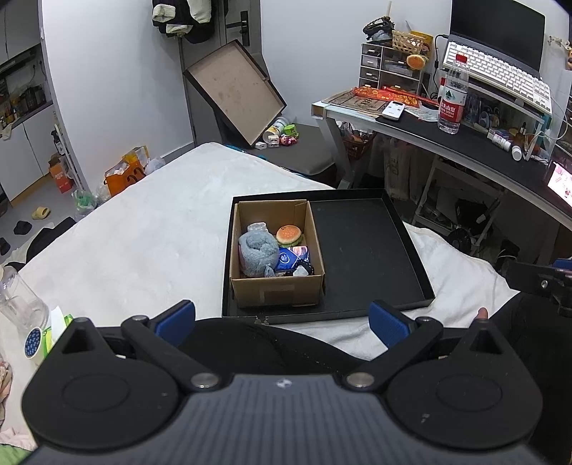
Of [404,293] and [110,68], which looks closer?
[404,293]

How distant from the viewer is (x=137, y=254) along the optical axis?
58.9 centimetres

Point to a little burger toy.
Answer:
(289, 234)

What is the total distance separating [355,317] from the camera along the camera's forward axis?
0.468 meters

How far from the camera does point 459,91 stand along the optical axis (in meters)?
0.472

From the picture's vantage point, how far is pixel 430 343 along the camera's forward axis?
0.073 metres

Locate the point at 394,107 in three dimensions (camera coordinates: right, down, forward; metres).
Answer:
(0.308, -0.362, 0.619)

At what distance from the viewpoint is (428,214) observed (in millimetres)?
932

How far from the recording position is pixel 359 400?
0.165ft

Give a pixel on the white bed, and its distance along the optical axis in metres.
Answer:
(142,222), 0.678 metres

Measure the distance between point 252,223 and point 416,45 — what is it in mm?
775

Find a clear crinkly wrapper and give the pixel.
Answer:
[257,226]

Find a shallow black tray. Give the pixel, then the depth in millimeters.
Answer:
[364, 246], 592 millimeters

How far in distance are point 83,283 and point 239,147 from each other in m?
0.761

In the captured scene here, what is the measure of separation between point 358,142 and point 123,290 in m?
0.870

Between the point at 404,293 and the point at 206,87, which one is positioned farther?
the point at 206,87

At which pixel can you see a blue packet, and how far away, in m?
(291, 258), 0.535 m

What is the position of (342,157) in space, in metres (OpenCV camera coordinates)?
(0.210, -0.284, 0.887)

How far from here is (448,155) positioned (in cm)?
50.8

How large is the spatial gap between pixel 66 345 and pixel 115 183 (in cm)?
159.3

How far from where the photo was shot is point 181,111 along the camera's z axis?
5.602 feet

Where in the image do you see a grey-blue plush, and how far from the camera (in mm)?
(257, 255), 490 mm

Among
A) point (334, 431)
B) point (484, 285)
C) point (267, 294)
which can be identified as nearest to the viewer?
point (334, 431)
